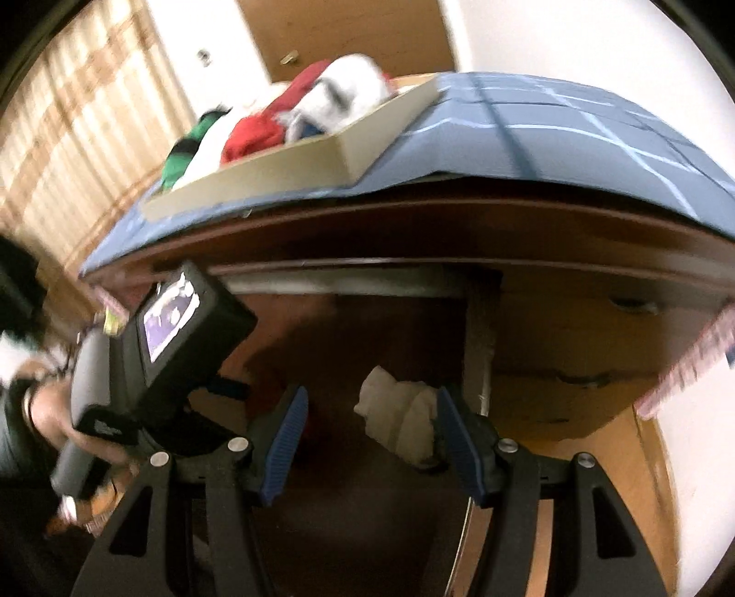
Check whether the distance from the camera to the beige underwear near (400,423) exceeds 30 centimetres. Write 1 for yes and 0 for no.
0
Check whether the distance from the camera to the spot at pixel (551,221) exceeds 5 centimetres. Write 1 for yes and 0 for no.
1
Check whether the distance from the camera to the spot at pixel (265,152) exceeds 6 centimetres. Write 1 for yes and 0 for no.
1
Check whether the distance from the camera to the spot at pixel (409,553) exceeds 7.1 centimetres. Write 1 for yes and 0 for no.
1
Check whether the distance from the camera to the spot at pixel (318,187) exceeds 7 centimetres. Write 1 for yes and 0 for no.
1
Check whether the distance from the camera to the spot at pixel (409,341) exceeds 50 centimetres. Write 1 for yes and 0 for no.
0
